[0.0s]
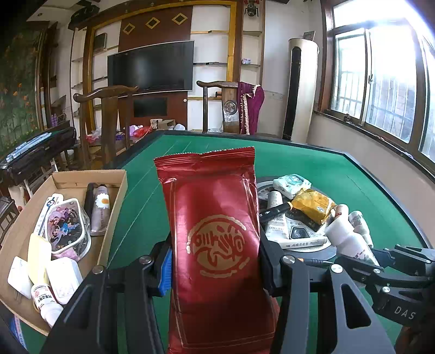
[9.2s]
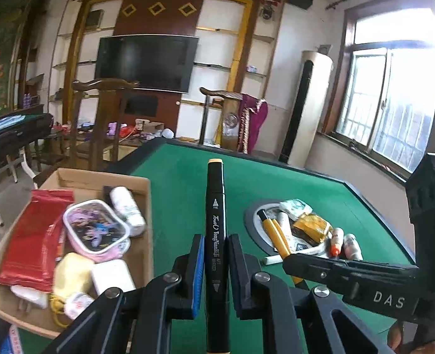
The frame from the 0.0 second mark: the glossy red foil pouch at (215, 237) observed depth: 0.092 m
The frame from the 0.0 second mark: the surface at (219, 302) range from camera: 0.074 m
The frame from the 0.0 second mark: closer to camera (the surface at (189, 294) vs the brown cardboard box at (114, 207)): the surface at (189, 294)
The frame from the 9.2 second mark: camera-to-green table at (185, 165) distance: 0.555 m
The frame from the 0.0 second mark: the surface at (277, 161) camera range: 0.465 m
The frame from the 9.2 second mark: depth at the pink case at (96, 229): 0.199 m
